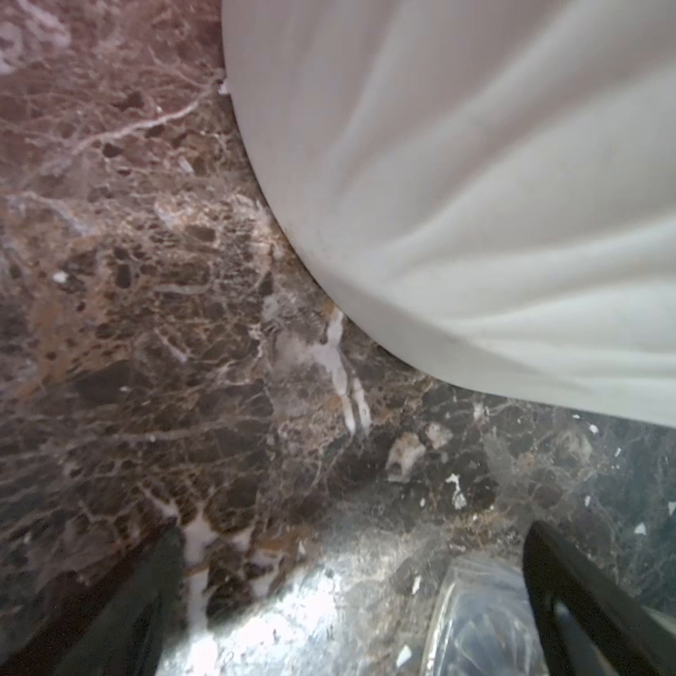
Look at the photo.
I'm the arm. In my wrist camera, how far is the bin seen at [579, 204] above or below where I'm pointing?
Options: down by 8 cm | up by 8 cm
=> up by 8 cm
Does the bin seen at [579, 204] lie on the left-hand or right-hand side of the gripper?
Options: left | right
=> right
